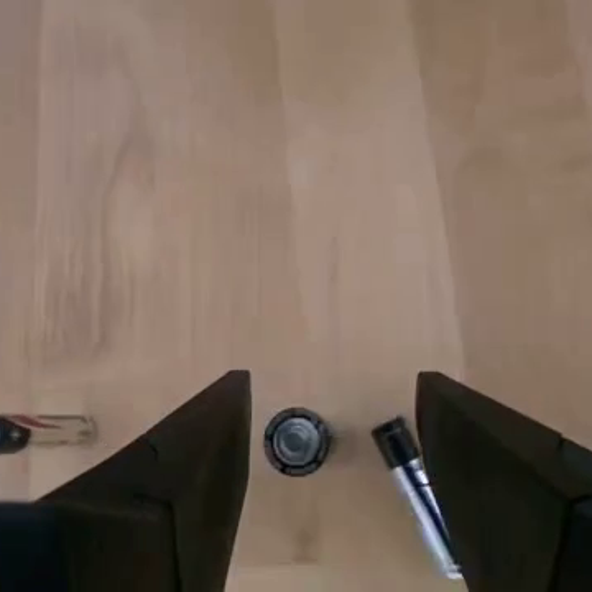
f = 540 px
the upright battery at (298, 443) breadth: 1.4 cm.
the upright battery at (298, 443) distance from viewpoint: 10.9 cm.
